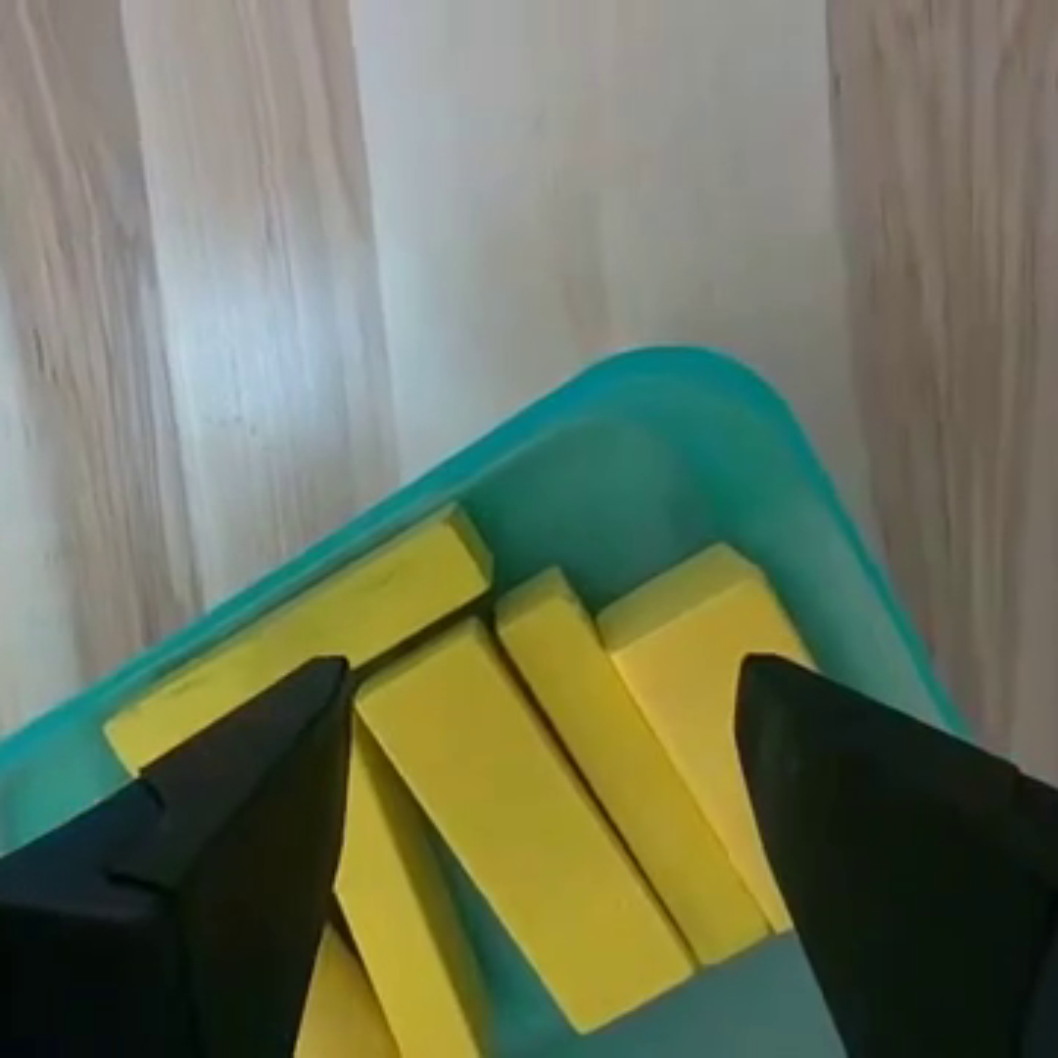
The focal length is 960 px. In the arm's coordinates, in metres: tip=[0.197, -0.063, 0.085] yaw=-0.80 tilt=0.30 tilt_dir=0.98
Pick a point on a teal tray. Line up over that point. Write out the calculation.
Teal tray: at (686, 442)
Where the gripper would land: (536, 628)
Offset right in the picture: about 0.030 m
Offset up in the picture: about 0.034 m
Picture right, in the arm's axes = (cos(yaw), sin(yaw)) = (cos(-0.80), sin(-0.80)) = (0.697, -0.717)
Picture up, in the arm's axes = (-sin(yaw), cos(yaw)) = (0.717, 0.697)
Move = offset right * picture right + offset up * picture up = 0.030 * (0.697, -0.717) + 0.034 * (0.717, 0.697) = (0.045, 0.002) m
Target = tip + move = (0.197, -0.063) + (0.045, 0.002) = (0.242, -0.061) m
Distance to move = sqrt(0.045^2 + 0.002^2) = 0.045 m
Lined up already (within 0.02 m)? 0.045 >= 0.02, so no
